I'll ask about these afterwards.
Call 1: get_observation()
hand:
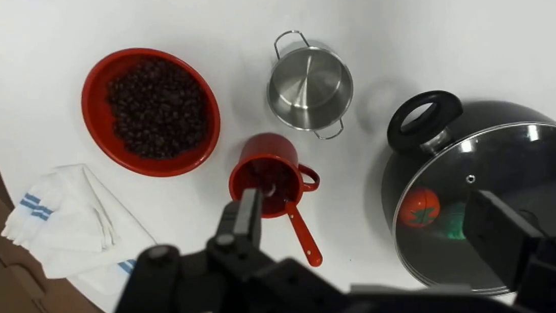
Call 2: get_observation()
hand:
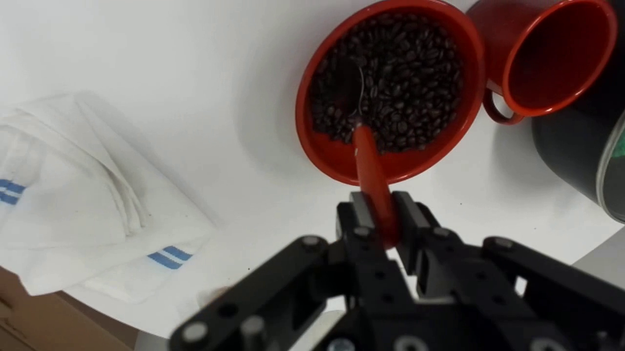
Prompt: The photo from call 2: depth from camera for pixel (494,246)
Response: 11.8 cm.

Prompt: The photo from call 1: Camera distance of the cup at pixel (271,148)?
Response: Depth: 44.8 cm.

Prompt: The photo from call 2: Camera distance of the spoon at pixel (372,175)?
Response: Approximately 17.4 cm.

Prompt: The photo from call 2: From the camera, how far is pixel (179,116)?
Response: Roughly 31.3 cm.

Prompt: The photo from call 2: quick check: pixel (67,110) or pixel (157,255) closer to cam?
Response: Pixel (67,110) sits closer.

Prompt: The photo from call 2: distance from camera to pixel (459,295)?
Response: Roughly 9.3 cm from the viewpoint.

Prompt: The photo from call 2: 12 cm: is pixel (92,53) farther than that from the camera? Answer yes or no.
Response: yes

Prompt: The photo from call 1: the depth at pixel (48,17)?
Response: About 45.4 cm from the camera.

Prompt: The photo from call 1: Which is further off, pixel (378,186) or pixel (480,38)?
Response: That's pixel (378,186).

